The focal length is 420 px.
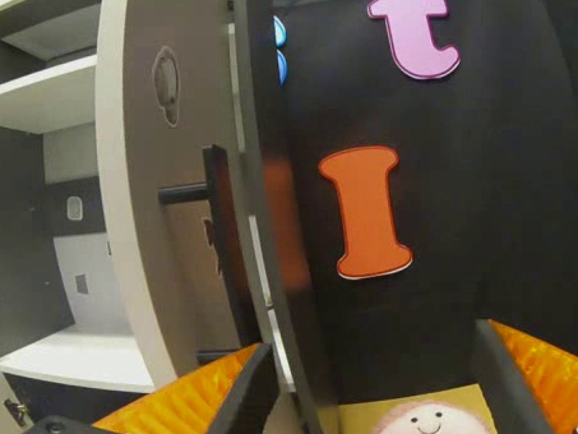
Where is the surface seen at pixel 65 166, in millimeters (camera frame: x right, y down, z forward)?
(-480, -103, 770)

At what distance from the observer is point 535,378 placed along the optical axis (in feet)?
0.321

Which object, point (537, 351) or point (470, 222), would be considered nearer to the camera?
point (537, 351)

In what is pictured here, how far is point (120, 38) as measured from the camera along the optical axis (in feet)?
0.555

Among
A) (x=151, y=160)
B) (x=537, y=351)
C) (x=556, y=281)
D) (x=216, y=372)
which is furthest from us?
(x=556, y=281)

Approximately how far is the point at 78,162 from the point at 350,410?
2.873ft

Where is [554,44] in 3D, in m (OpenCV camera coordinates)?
(0.645, -0.477, 0.760)

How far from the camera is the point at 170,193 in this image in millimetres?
201

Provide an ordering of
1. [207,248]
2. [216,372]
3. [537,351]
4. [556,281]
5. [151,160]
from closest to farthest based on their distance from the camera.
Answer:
[537,351] → [216,372] → [151,160] → [207,248] → [556,281]

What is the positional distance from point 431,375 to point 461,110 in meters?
0.736

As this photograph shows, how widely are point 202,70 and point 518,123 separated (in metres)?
0.784

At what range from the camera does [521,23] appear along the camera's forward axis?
0.777 metres

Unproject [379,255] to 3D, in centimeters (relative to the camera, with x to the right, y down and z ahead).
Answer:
(20.2, 10.3, 90.3)

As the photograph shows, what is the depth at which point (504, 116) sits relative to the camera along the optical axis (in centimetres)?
81.2

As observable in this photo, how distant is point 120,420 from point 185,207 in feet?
0.535

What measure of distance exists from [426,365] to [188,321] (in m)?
0.862

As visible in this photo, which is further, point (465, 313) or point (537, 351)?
point (465, 313)

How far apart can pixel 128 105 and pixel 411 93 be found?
0.804 meters

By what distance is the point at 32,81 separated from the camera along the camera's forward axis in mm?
440

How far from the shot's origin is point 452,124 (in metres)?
0.841

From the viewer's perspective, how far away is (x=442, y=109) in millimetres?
842

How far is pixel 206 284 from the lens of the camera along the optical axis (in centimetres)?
25.6

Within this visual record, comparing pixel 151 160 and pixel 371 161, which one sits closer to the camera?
pixel 151 160
